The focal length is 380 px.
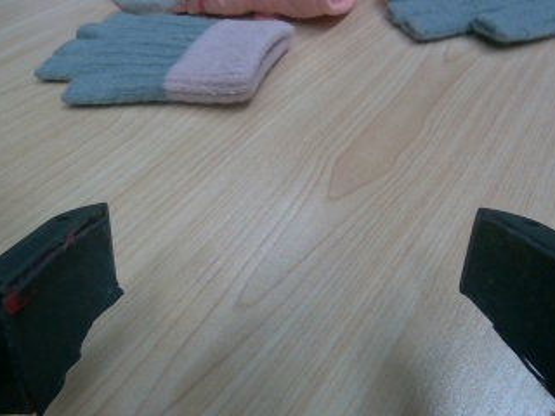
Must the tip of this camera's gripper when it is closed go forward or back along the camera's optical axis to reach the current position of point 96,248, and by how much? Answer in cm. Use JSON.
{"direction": "back", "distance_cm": 3.0}

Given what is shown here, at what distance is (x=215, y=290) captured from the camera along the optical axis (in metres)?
0.13

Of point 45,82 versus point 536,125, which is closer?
point 536,125

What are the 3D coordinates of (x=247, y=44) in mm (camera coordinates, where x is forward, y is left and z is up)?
(214, 18, 94)

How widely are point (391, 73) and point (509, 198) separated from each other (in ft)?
0.33

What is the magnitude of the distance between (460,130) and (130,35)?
21.5cm

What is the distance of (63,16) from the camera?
1.031ft

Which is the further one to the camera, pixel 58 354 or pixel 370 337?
pixel 370 337

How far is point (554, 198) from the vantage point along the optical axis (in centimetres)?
15.3

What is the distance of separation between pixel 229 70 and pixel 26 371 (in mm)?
173

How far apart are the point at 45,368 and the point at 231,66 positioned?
0.564 feet

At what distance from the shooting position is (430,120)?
0.623 ft

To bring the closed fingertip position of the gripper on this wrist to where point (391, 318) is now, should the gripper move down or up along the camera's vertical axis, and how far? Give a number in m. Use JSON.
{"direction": "down", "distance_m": 0.028}

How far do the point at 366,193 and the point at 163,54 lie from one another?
0.502 ft

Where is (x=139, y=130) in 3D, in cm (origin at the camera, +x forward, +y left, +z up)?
(19.8, 7.4, 4.1)

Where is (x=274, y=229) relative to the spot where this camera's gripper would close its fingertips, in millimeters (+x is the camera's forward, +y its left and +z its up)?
(36, 3, -1)

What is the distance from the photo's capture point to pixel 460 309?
0.12 metres

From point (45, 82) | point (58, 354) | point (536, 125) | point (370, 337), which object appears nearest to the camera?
point (58, 354)

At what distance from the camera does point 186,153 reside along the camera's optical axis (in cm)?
18.3

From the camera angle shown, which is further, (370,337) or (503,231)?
(370,337)

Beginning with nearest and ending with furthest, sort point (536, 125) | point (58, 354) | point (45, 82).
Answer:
point (58, 354) < point (536, 125) < point (45, 82)

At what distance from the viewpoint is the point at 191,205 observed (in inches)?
6.32

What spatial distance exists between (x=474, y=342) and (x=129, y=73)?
0.22 m

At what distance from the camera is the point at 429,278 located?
13.3cm

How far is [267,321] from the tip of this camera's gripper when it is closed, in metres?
0.03

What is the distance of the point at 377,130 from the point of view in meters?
0.19

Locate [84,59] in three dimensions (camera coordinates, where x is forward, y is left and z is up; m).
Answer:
(0.239, 0.127, 0.098)
